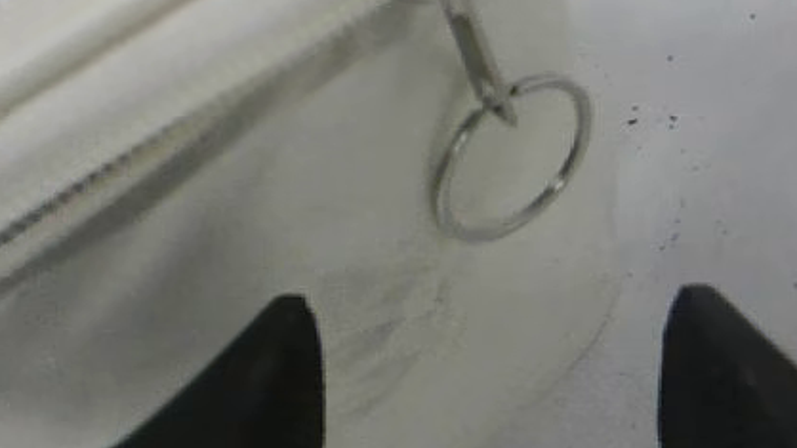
Which way does the bag @ (220, 40) travel if it's shoved outward, away from the photo's middle, right or left? Left.
Which way should the gripper move sideways to back away from the zipper track @ (29, 216), right or left, from the camera's view? Right.
